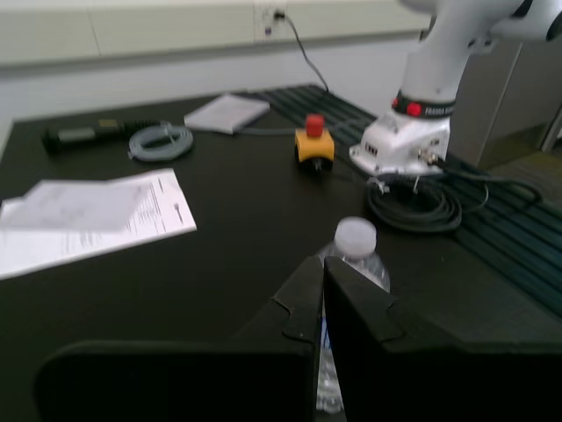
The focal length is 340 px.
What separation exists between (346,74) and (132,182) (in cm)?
111.7

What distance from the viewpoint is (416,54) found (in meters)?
0.66

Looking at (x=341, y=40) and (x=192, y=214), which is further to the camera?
(x=341, y=40)

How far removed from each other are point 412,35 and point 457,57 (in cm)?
111.3

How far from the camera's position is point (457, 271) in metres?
0.50

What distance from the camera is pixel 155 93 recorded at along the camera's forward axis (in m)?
1.13

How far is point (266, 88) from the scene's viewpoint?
1319mm

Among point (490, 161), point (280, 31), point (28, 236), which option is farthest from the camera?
point (490, 161)

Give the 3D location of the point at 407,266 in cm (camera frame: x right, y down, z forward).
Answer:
(17.4, 8.2, 51.0)

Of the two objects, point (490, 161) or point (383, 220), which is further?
point (490, 161)

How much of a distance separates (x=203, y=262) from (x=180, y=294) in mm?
65

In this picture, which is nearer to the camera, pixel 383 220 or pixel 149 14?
pixel 383 220

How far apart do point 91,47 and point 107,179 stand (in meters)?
0.53

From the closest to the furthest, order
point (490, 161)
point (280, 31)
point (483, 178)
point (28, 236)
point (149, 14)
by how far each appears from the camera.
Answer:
point (28, 236) → point (483, 178) → point (149, 14) → point (280, 31) → point (490, 161)

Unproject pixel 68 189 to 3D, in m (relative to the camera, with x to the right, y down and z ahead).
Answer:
(-0.433, -0.044, 0.665)

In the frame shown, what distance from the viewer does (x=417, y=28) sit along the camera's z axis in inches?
60.38

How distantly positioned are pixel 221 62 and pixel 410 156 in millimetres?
797

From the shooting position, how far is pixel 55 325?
41.3 cm

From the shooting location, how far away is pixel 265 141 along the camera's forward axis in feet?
2.85

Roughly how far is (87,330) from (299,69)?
1.21 metres

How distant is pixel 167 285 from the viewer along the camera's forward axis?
18.53 inches

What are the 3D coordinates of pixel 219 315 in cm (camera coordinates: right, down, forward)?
(-8.9, 13.0, 43.1)

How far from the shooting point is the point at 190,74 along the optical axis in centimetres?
115.7
